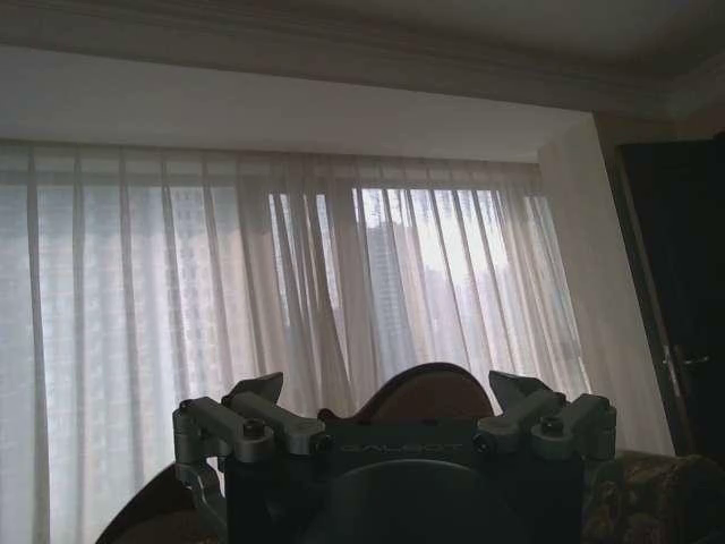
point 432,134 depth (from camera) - 2.45m
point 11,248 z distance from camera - 2.02m
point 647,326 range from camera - 2.21m
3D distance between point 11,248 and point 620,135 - 3.14m
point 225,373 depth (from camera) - 2.27m
